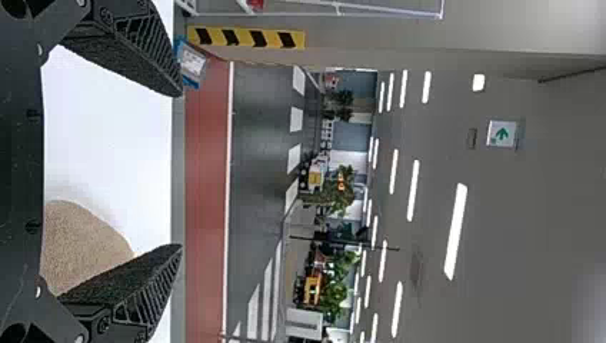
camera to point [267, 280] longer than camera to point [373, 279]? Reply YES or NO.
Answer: NO
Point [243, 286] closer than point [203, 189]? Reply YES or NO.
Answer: NO
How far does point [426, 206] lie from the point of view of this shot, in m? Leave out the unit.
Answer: 5.37
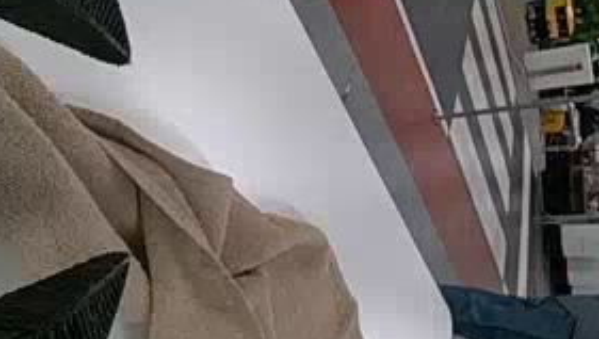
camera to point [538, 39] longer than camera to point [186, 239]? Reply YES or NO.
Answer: YES
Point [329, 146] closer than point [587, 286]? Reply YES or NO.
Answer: YES
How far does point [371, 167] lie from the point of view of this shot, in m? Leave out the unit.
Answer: 0.60
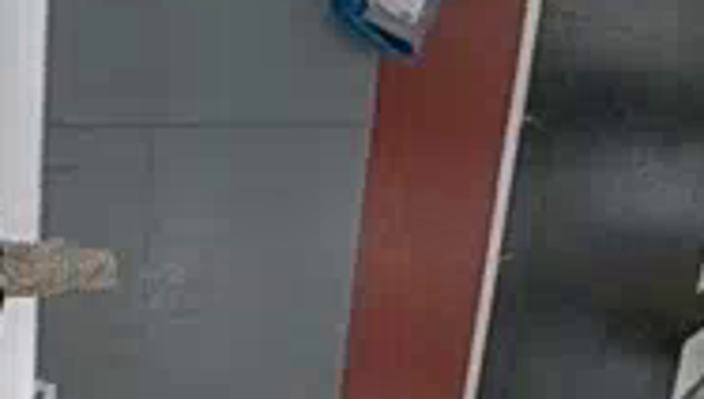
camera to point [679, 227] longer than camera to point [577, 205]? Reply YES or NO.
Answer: YES
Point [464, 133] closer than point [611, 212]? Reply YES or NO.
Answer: YES
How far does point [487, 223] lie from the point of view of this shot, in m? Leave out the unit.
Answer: 2.92
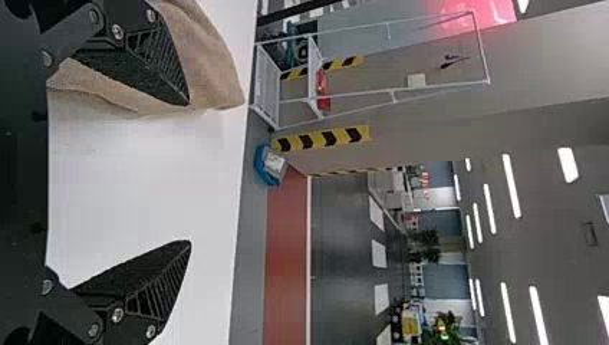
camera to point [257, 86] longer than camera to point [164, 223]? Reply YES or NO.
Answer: YES
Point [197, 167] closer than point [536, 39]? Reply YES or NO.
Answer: YES
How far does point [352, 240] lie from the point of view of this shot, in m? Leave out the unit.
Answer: 4.94
